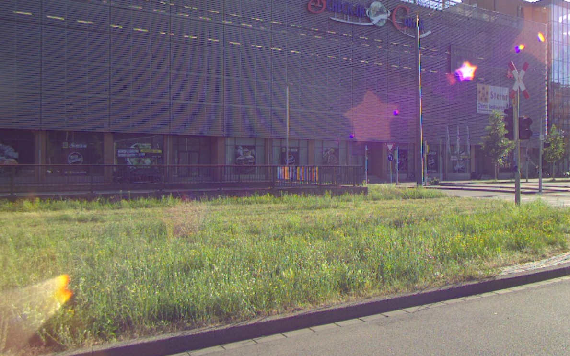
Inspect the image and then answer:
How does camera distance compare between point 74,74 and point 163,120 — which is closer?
point 74,74

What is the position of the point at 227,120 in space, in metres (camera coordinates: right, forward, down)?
(-5.73, 47.72, -5.59)

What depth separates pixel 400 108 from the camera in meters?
59.2

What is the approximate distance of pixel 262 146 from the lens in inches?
1981

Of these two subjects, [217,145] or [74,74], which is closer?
[74,74]

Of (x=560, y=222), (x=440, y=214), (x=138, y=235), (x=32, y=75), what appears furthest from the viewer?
(x=32, y=75)

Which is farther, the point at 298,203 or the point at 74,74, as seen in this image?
the point at 74,74

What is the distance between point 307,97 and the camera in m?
52.6

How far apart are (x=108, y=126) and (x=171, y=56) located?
867cm

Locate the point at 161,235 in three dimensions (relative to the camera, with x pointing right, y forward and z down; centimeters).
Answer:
(-243, 945, 108)

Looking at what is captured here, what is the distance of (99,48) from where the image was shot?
4229cm

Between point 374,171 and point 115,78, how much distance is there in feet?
105

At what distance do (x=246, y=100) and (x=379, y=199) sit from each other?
3135cm

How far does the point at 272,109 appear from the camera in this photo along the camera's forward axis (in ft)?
164

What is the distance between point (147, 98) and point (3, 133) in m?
11.8

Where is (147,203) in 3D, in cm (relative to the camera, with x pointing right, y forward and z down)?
(-489, 1712, 87)

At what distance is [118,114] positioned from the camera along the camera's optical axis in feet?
141

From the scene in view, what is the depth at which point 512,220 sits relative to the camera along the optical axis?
9740 mm

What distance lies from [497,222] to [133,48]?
129ft

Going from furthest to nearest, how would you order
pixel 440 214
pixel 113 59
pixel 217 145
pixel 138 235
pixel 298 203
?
pixel 217 145 → pixel 113 59 → pixel 298 203 → pixel 440 214 → pixel 138 235

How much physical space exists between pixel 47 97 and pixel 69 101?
1.70 m

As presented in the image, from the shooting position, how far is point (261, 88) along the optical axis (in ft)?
162

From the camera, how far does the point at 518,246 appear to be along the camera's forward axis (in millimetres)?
8285
